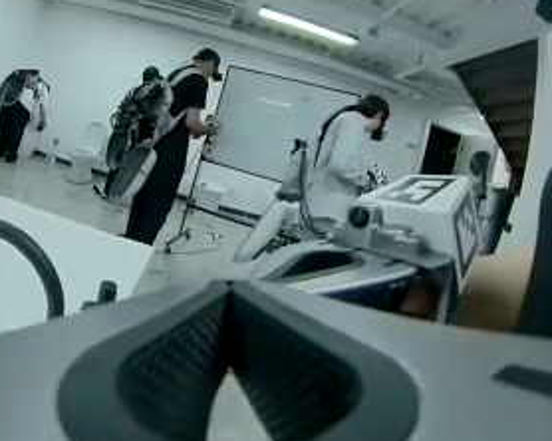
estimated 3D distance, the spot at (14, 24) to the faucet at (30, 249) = 4.45 meters
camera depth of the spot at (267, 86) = 2.24 meters
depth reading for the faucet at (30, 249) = 0.30 meters
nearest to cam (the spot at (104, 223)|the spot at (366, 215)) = the spot at (366, 215)
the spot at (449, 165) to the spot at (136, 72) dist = 4.90 meters
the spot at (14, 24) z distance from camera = 2.40 meters
